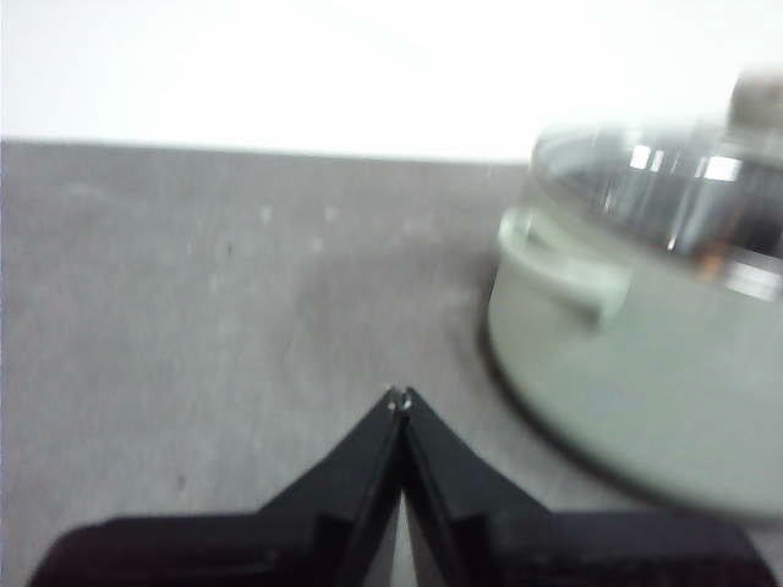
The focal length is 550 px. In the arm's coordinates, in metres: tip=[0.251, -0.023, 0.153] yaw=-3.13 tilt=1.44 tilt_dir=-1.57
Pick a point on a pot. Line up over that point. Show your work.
Pot: at (636, 368)
Going straight down, the gripper lands: below the picture
Error right in the picture ≈ 0.117 m
Error up in the picture ≈ 0.109 m
Picture right, in the arm's axes = (cos(yaw), sin(yaw)) = (cos(-3.13), sin(-3.13)) = (-1.000, -0.012)
Picture up, in the arm's axes = (-sin(yaw), cos(yaw)) = (0.012, -1.000)
Move = error right * picture right + error up * picture up = 0.117 * (-1.000, -0.012) + 0.109 * (0.012, -1.000) = (-0.116, -0.110) m
Goal = tip + move = (0.251, -0.023) + (-0.116, -0.110) = (0.135, -0.133) m
Length of the move = sqrt((-0.116)^2 + (-0.110)^2) = 0.160 m
Lined up already (within 0.02 m)? 0.160 >= 0.02, so no
